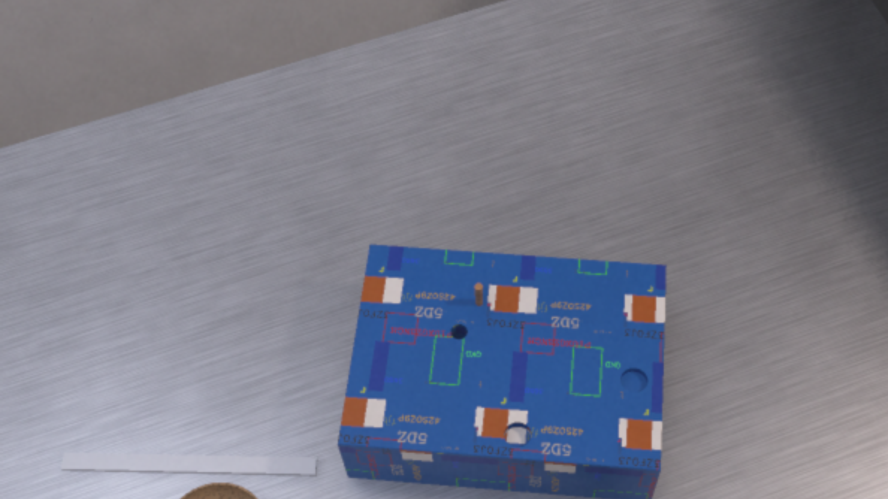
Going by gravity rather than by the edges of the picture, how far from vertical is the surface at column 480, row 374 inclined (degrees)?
Approximately 90°
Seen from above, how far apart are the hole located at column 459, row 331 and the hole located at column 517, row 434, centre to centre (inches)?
Approximately 3 inches
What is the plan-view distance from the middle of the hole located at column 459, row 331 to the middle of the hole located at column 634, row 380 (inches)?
Approximately 4 inches
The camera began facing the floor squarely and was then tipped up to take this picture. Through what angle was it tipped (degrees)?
Approximately 32°
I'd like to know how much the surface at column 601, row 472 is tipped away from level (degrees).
Approximately 89°
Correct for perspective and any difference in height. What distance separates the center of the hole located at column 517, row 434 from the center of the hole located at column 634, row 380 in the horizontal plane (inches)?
Approximately 3 inches
